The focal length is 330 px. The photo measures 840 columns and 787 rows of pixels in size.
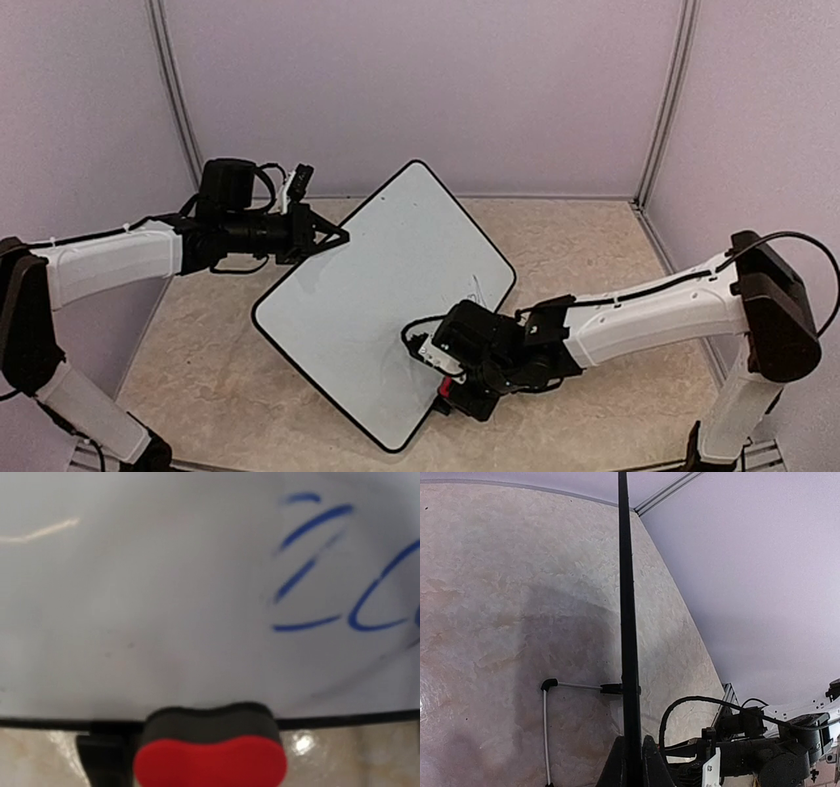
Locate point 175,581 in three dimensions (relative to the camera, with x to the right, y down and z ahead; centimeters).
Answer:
(-0.9, -1.3, 9.1)

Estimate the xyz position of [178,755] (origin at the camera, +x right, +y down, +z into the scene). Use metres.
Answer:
(-0.008, 0.035, 0.090)

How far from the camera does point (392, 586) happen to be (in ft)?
0.308

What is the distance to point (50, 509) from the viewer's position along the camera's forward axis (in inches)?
3.20

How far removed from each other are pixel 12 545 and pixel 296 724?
0.107 metres

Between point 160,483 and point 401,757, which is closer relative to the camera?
point 160,483

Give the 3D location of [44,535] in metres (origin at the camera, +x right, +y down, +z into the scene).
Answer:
(-0.044, -0.026, 0.084)

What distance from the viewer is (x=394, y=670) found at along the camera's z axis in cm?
10.6

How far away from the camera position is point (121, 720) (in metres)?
0.109

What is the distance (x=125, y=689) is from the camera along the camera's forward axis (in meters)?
0.105

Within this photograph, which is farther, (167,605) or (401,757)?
(401,757)

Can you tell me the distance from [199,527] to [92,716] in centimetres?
7.1

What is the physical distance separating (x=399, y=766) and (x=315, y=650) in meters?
0.094

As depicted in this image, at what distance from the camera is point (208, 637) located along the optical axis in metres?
0.099

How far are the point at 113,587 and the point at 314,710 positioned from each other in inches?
2.99

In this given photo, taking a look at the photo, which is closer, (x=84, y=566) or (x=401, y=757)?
(x=84, y=566)

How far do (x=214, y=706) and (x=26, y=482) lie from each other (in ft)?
0.282

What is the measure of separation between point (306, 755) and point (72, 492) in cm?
13.0

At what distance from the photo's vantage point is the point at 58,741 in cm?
11.8

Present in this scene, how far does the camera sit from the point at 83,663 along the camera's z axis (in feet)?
0.333

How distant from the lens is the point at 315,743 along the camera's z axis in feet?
0.442
